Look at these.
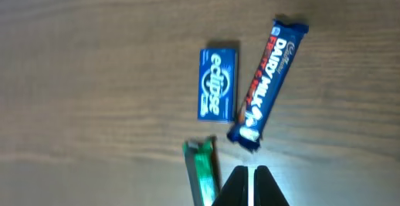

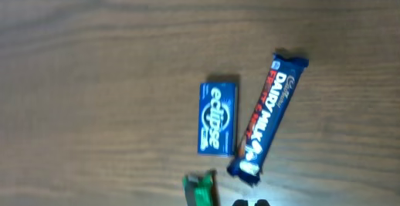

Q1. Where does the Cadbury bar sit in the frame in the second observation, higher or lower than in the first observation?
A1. Lower.

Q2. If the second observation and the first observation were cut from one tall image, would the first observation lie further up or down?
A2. Down.

